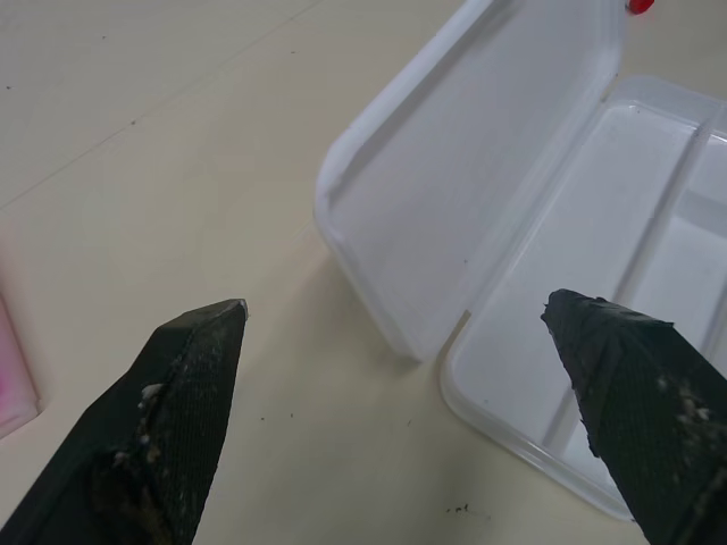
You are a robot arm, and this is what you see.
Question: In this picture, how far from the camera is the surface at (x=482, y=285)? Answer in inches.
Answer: roughly 6.9 in

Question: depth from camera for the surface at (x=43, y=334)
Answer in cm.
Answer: roughly 19.1 cm

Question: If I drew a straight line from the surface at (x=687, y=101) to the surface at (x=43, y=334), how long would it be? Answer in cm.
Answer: roughly 31.6 cm

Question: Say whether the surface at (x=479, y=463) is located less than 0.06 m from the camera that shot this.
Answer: no

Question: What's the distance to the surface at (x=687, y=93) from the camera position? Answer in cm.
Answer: roughly 21.6 cm

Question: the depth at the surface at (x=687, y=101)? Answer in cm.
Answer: roughly 21.5 cm

